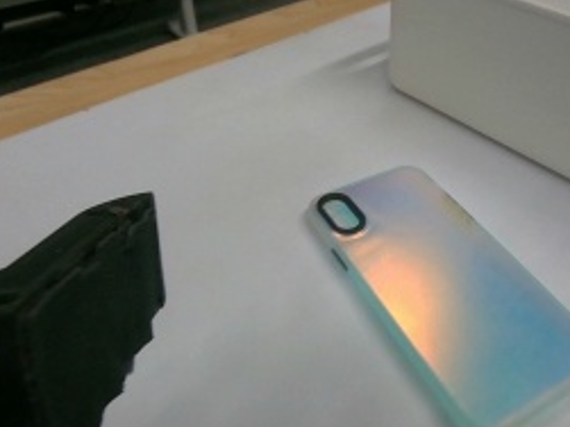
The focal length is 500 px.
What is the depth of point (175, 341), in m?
0.212
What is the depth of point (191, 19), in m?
1.723
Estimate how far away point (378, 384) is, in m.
0.201
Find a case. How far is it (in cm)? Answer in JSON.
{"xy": [450, 296], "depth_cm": 23.4}
